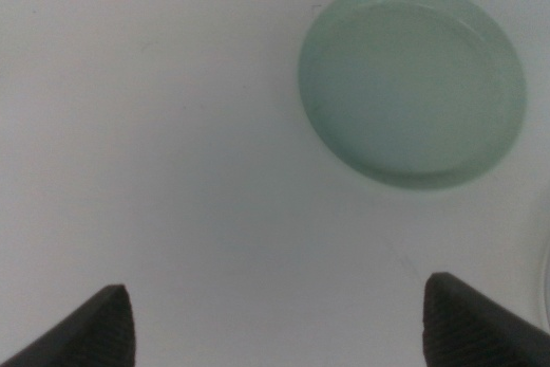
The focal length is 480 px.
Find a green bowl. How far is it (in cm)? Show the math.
Location: (412, 90)
Edges: (301, 94), (525, 94)
Span in pixels = 525 - 301 = 224 px
Real span ≈ 18.9 cm
Depth = focal length × real span / span in pixels = 480 × 18.9 / 224 = 40.5 cm
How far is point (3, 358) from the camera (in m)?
0.33
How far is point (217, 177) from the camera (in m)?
0.38
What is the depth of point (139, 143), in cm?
38.4
